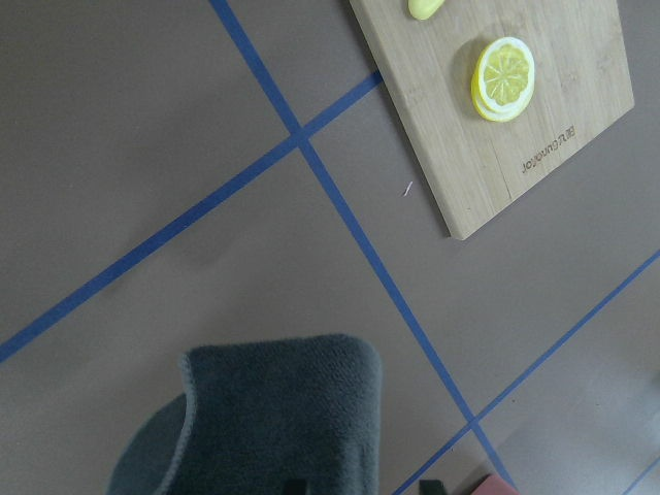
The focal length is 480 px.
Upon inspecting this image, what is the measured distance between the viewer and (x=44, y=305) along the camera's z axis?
32.6 cm

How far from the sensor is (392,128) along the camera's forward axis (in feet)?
1.302

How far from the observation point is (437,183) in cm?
41.7

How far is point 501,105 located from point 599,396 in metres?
0.465

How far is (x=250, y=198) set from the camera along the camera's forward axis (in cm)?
36.4

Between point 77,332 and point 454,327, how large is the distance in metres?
0.344

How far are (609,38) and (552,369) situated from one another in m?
0.371

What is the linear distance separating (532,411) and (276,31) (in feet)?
1.720

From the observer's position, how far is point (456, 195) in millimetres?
427

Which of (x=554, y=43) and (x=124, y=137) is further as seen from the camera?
(x=554, y=43)

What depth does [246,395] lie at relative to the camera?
20.4 cm

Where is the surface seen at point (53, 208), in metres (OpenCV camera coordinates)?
(-0.180, -0.027, 0.311)

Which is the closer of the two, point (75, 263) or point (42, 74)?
point (42, 74)

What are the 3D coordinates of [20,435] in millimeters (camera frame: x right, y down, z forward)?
(-224, 134, 344)

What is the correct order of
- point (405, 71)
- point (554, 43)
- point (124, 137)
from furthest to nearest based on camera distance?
point (554, 43)
point (405, 71)
point (124, 137)

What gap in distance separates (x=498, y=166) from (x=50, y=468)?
444 millimetres

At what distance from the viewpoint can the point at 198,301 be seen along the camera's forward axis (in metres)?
0.371

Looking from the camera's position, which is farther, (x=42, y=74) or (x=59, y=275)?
(x=59, y=275)

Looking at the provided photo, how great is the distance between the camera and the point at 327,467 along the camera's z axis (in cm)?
18.0

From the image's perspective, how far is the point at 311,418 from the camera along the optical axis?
7.50 inches

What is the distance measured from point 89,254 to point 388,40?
26.3 cm

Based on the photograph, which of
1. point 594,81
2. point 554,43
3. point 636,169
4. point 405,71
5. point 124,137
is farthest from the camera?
point 636,169

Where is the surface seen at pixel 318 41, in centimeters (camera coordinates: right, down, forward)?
(-0.9, -15.2, 35.0)
